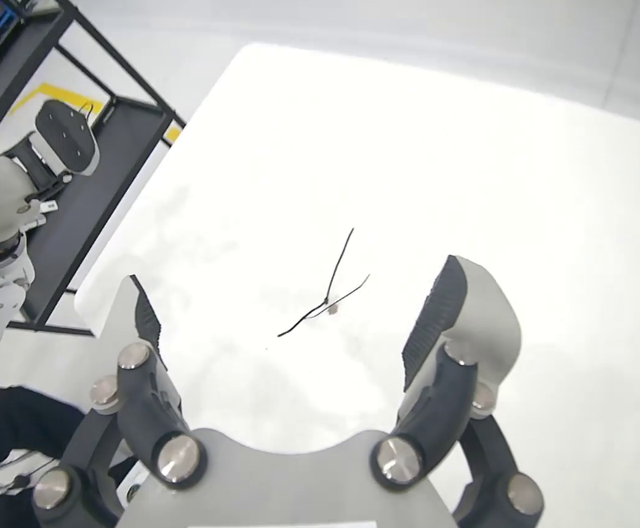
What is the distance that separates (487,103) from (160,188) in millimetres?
523

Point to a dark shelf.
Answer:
[98, 128]

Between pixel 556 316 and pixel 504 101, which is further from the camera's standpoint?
pixel 504 101

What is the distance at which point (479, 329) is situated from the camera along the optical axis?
0.085 metres

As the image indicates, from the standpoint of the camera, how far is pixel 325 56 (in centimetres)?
46.8

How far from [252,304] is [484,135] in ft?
1.203

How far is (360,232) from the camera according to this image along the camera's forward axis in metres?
0.374

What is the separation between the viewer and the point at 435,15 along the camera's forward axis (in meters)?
1.212

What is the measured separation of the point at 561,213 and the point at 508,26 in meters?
1.300

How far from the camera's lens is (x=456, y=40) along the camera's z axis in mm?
1150

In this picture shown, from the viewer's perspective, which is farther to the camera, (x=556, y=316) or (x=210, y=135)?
(x=210, y=135)

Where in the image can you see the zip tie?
[326,301]

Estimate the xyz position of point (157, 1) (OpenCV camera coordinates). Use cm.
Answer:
(-118.0, -190.4, 183.8)

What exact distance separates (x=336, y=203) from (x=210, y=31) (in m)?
1.862

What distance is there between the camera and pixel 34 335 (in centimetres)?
125.5

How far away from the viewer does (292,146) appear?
0.439 m

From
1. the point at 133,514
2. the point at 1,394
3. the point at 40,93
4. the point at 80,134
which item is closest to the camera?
the point at 133,514

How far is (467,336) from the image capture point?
0.277ft

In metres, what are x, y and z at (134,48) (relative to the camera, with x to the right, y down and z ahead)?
(-1.236, -1.419, 1.715)
